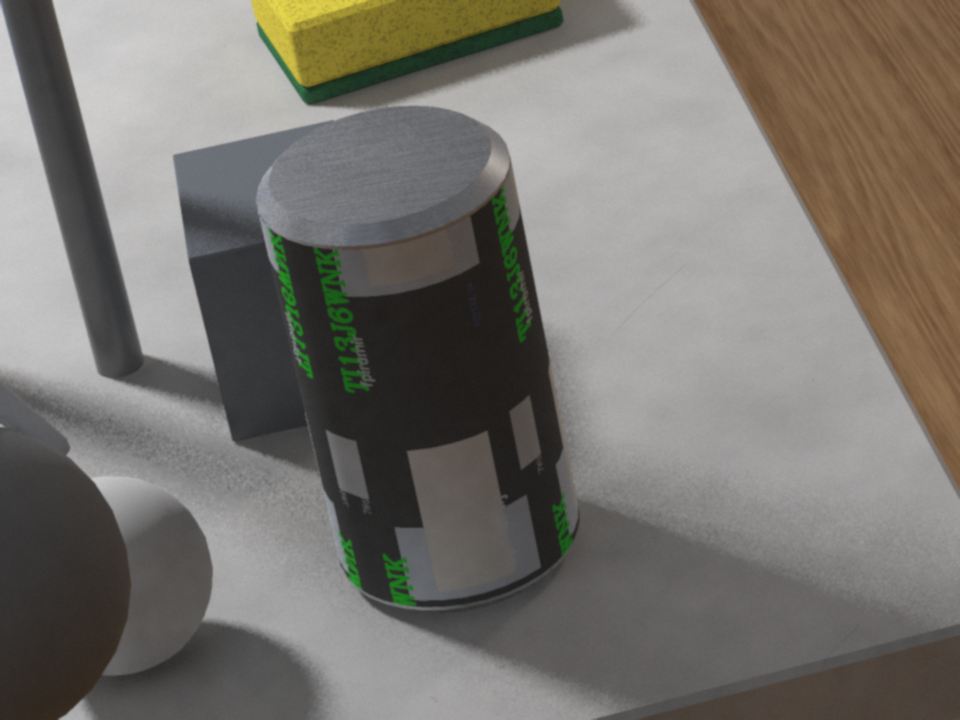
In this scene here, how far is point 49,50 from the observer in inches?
47.00

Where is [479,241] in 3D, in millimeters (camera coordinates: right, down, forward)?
(0, -30, 1069)

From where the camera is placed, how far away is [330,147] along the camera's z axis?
43.09 inches

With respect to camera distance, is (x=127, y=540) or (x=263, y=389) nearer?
(x=127, y=540)

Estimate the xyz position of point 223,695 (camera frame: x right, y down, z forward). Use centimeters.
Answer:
(-6.7, 8.8, 111.0)

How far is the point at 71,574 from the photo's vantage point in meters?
0.724

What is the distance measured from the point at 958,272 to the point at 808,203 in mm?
137

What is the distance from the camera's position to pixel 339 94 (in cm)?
137.2

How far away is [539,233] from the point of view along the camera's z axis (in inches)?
50.38

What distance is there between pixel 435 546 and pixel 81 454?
0.154 m

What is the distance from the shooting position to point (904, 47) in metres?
2.832

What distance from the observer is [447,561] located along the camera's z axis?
111.0cm

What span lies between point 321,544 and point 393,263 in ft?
0.417

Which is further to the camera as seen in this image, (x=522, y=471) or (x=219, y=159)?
(x=219, y=159)

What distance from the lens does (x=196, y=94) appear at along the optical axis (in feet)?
4.564

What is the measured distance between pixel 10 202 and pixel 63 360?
0.103m

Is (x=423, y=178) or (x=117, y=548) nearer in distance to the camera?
(x=117, y=548)
